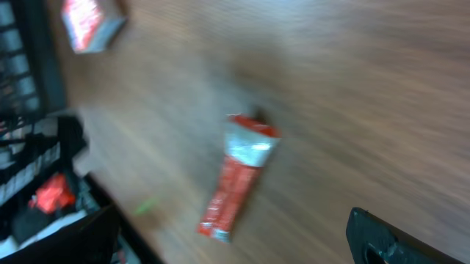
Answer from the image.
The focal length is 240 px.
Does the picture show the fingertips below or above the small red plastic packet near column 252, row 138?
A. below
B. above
A

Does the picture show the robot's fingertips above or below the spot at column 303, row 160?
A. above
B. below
B

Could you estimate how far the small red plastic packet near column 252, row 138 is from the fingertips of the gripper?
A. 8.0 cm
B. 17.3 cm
A

